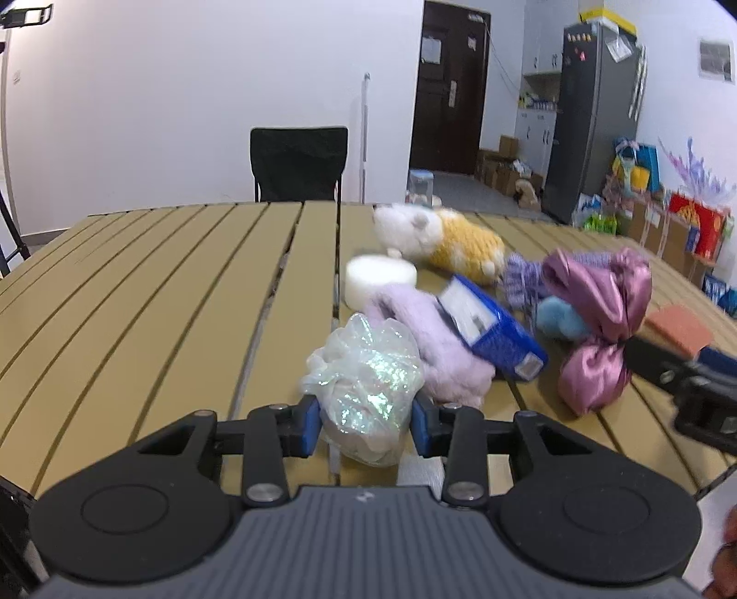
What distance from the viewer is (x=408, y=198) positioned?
1830 mm

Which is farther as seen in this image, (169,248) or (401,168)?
(401,168)

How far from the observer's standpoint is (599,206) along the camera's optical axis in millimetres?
2086

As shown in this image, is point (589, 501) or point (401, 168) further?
point (401, 168)

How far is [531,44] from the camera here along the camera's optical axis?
9.045ft

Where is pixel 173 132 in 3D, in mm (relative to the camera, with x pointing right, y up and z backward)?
(-1026, 933, -1442)

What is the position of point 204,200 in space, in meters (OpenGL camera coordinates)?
(-0.888, 0.591, -1.663)

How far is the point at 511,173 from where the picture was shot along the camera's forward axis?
3.138m

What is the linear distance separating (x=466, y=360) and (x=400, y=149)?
5.421 feet

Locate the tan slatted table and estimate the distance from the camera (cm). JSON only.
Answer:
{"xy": [161, 299], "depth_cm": 28.5}

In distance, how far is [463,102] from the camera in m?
3.415

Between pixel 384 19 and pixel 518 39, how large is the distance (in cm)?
305.5

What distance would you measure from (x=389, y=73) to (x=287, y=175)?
79.3 cm

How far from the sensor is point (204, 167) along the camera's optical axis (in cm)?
157.0

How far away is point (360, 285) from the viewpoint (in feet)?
0.901

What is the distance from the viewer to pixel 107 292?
0.287 meters

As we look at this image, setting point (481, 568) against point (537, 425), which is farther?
point (537, 425)

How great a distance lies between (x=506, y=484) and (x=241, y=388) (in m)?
0.170
